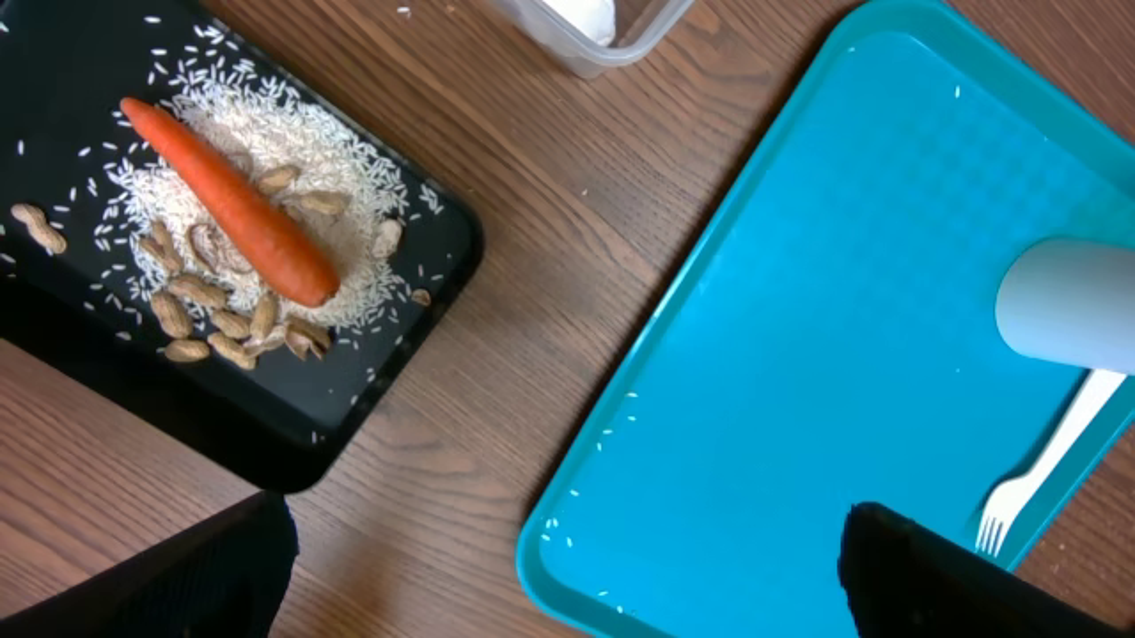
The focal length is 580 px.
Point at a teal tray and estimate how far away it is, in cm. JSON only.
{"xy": [821, 389], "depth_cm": 35.3}
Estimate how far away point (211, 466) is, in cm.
33.5
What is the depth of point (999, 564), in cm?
38.5
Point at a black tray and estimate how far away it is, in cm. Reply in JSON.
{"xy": [270, 419], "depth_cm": 32.9}
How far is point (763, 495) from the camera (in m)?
0.365
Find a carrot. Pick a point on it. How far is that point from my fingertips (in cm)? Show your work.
Where the fingertips would meet: pixel (564, 524), depth ~ 9.5 cm
Carrot: pixel (273, 245), depth ~ 27.7 cm
Ahead = object depth - fingertip depth = 27.7 - 9.5 = 18.2 cm
Right of the fingertips ~ -14.2 cm
Down from the fingertips ~ -7.0 cm
Straight-line distance = sqrt(ahead**2 + right**2 + down**2) = sqrt(18.2**2 + (-14.2)**2 + (-7.0)**2) = 24.1 cm
